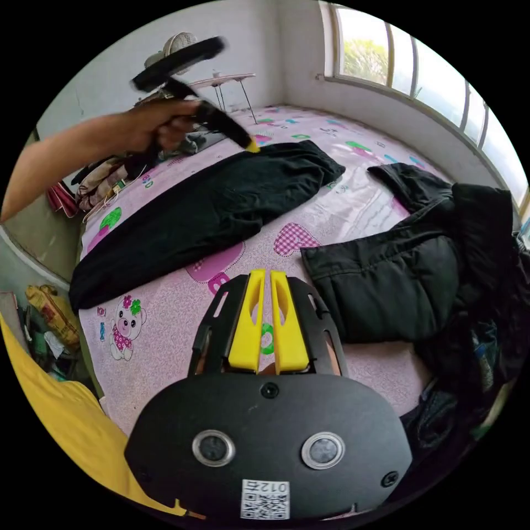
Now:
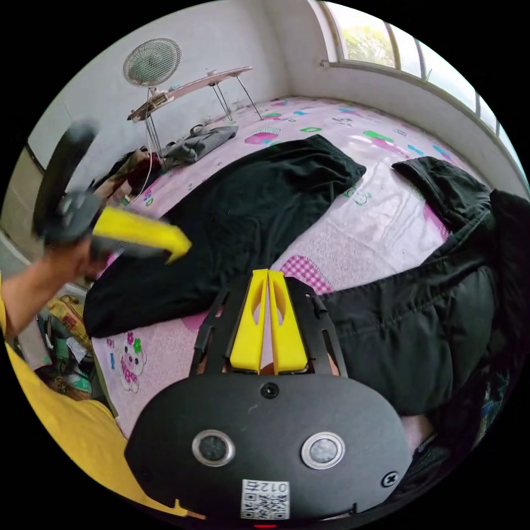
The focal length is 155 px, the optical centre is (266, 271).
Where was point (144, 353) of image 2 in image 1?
[143, 312]
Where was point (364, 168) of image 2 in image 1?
[343, 168]
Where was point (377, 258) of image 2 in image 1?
[353, 227]
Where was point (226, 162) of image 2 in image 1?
[225, 155]
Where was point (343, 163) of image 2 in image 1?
[327, 162]
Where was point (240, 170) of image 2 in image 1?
[243, 161]
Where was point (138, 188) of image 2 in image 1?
[134, 174]
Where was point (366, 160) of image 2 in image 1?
[346, 163]
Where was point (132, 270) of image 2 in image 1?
[132, 237]
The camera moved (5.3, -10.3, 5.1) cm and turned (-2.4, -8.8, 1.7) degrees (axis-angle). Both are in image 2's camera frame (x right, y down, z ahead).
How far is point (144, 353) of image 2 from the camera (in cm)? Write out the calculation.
In image 1: (143, 312)
Lens distortion: too large to triangulate
Depth ≈ 26.6 cm
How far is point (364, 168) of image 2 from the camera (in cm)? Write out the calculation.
In image 1: (343, 168)
Lens distortion: too large to triangulate
Depth ≈ 32.3 cm
